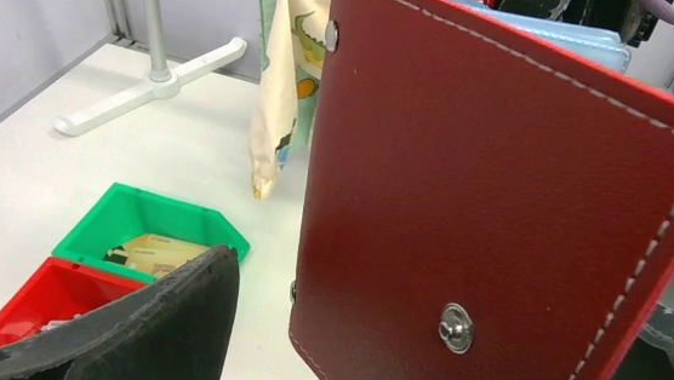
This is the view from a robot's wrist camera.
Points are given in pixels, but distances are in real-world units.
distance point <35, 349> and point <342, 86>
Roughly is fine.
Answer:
7 cm
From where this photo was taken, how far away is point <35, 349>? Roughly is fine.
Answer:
8 cm
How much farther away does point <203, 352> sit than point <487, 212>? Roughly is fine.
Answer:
4 cm
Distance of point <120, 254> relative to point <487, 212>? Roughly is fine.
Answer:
68 cm
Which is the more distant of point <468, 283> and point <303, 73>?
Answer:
point <303, 73>
